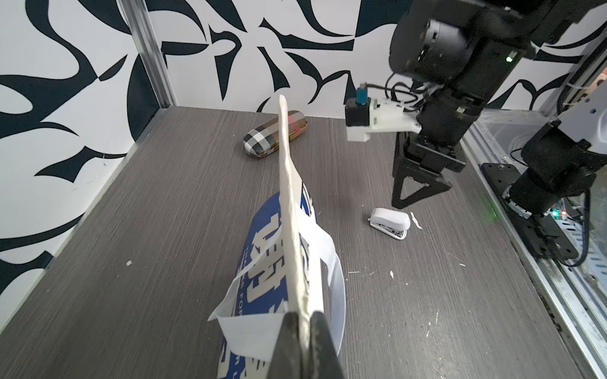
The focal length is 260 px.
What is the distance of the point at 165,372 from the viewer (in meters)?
0.293

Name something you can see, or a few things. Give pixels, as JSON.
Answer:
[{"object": "plaid glasses case", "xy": [274, 138]}]

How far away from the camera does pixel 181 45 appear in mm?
584

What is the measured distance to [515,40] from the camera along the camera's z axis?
223mm

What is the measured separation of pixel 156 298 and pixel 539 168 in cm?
59.6

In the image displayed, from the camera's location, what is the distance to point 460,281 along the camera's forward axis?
1.255 feet

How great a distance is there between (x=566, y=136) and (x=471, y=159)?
0.641 feet

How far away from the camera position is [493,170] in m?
0.525

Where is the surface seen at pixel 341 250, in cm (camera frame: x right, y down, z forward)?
(6.0, 9.0, 40.3)

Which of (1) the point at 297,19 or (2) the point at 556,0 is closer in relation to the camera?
(2) the point at 556,0

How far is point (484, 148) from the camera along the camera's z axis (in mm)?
584

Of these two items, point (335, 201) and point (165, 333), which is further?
point (335, 201)

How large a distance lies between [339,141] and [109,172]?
0.473 m

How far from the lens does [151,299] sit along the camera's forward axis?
0.342 metres

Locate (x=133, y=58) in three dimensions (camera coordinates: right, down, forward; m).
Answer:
(-0.367, -0.265, 0.538)

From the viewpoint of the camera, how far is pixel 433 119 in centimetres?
28.7

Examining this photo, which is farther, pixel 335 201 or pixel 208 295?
pixel 335 201

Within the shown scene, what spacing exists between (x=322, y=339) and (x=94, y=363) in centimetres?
36.4
